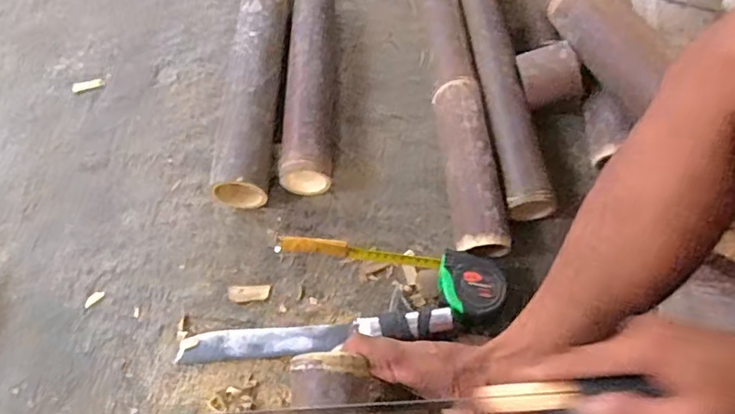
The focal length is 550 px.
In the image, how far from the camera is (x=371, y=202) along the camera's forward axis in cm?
74.8

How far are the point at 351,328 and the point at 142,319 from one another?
0.871 feet

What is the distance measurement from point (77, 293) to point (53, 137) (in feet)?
0.86

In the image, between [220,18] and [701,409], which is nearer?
[701,409]

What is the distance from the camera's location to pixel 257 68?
30.05 inches

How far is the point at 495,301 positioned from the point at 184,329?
0.38 meters

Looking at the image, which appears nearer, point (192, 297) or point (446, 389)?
point (446, 389)

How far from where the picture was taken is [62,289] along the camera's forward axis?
0.70 m

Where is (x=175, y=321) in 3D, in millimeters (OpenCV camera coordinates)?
(-239, 142, 675)

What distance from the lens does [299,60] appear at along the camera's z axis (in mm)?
780

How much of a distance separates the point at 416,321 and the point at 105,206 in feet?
1.50

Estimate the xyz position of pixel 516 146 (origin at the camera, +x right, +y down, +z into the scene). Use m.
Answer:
(0.188, -0.076, 0.711)

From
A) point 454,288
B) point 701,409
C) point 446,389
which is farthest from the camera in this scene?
point 454,288

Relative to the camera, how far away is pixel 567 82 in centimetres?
72.1

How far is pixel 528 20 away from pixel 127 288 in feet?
2.29

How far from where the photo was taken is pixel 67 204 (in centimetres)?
75.6

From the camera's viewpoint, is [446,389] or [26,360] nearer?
[446,389]

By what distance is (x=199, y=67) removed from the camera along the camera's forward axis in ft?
2.83

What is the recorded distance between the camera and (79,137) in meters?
0.81

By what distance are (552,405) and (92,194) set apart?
2.151ft

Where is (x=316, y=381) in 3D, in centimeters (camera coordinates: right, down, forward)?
(-4.9, 16.9, 52.7)

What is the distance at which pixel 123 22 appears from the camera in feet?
3.02

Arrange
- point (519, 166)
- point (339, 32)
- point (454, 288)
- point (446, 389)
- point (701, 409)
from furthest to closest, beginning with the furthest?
point (339, 32) > point (519, 166) > point (454, 288) > point (446, 389) > point (701, 409)
